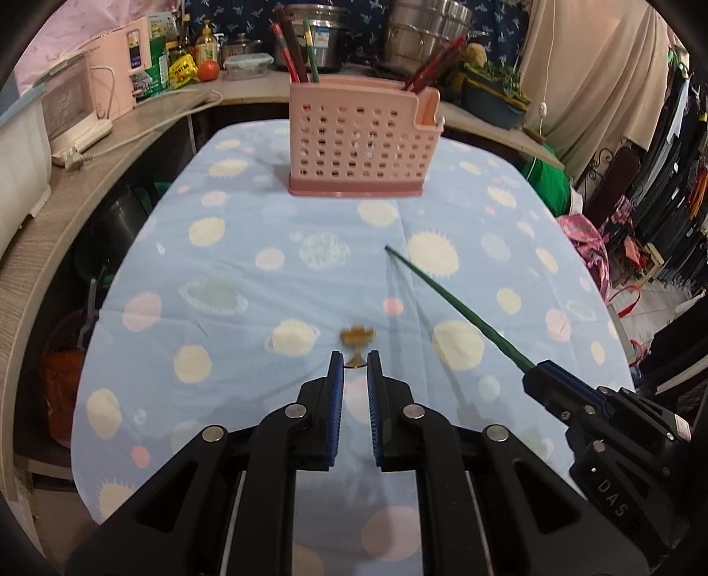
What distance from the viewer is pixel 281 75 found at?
64.4 centimetres

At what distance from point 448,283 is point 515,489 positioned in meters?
0.25

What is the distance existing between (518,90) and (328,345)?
894 mm

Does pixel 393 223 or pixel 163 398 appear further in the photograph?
pixel 393 223

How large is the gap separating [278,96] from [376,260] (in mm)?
503

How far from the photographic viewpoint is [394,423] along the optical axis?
0.07m

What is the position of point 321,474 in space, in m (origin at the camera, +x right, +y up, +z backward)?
(-0.024, -0.133, -0.160)

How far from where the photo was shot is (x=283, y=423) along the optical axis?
68 mm

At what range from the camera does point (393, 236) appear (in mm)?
305

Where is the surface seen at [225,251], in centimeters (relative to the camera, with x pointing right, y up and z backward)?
(-13.6, 3.8, -26.1)

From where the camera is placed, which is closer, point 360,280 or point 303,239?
point 360,280

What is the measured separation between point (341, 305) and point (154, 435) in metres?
0.20

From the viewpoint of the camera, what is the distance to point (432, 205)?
35.4cm

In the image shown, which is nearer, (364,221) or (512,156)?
(364,221)

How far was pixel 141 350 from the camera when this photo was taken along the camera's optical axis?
0.18m

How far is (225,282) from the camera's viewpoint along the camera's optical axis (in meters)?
0.24

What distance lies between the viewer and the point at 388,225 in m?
0.32

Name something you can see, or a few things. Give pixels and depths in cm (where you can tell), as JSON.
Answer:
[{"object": "curved counter", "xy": [67, 213]}, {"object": "small golden utensil", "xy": [357, 339], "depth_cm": 22.7}, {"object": "caddy", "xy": [359, 146], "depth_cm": 28.6}, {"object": "blue planet-print tablecloth", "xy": [248, 274], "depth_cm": 24.9}]
